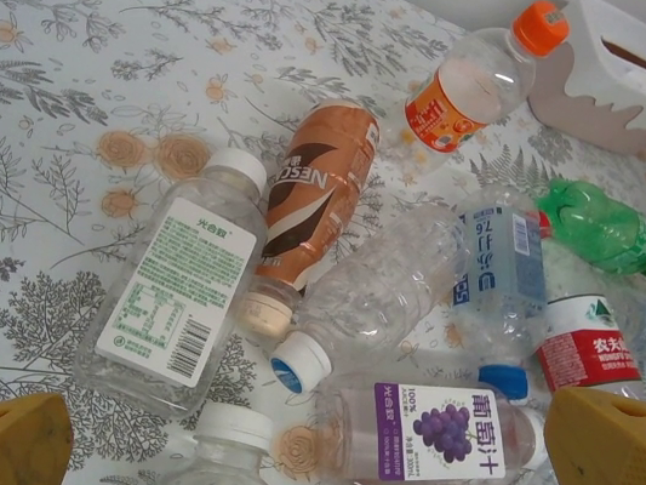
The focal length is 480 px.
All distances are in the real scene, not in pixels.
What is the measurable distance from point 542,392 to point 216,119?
338 millimetres

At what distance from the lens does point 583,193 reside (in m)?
0.44

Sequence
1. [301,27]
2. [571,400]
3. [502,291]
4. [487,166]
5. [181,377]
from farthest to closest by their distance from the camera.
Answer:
[487,166] → [301,27] → [502,291] → [181,377] → [571,400]

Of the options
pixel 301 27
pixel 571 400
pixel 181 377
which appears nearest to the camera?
pixel 571 400

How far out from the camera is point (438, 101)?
0.35 meters

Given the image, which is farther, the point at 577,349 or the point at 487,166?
the point at 487,166

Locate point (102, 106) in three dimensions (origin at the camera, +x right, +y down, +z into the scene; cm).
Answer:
(-14.8, -9.1, 30.9)

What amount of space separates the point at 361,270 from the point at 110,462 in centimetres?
17.3

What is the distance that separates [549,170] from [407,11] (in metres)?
0.23

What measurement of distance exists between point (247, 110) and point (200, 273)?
0.16 meters

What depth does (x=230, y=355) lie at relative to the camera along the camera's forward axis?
29.0cm

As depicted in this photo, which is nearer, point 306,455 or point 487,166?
point 306,455

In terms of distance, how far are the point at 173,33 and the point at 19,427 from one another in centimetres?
34.8

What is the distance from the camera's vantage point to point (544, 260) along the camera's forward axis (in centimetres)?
44.4

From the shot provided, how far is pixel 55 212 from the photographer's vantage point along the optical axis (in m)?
0.27

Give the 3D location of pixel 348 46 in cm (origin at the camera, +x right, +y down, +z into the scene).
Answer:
(2.4, -18.5, 44.8)

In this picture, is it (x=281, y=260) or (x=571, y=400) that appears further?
(x=281, y=260)

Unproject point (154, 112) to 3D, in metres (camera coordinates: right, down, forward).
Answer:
(-0.118, -0.091, 0.326)

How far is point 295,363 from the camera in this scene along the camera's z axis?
26.3 cm

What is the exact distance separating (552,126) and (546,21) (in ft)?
0.96

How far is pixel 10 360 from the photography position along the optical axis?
0.23 metres

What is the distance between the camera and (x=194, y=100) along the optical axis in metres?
0.35

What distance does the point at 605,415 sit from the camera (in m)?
0.08
